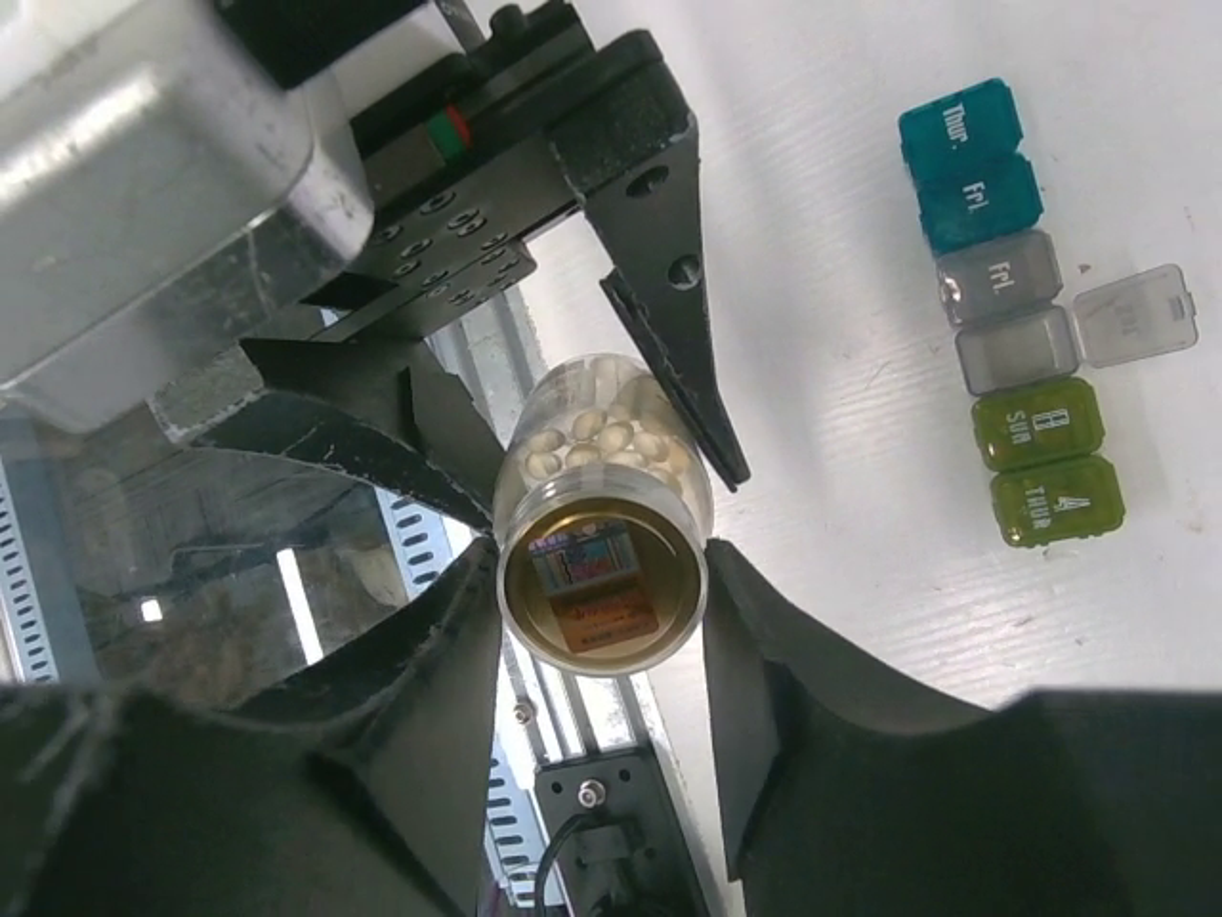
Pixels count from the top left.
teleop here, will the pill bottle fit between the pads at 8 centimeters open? Yep.
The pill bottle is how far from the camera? 13 centimeters.
